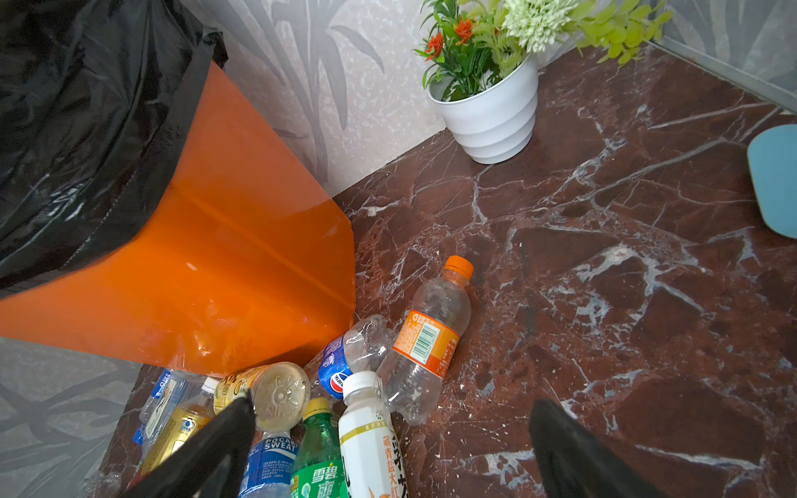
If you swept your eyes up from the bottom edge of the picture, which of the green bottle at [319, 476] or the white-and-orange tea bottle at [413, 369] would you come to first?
the green bottle

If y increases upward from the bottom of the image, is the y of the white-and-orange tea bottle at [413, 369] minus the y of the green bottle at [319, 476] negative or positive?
positive

